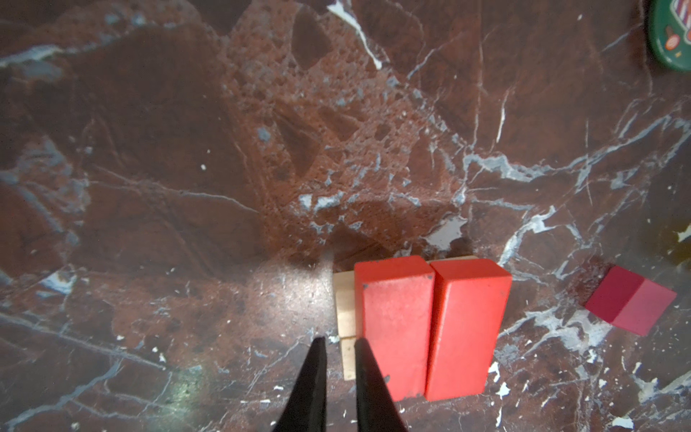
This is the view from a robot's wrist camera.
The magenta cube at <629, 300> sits 16.4 cm from the gripper's fingertips.
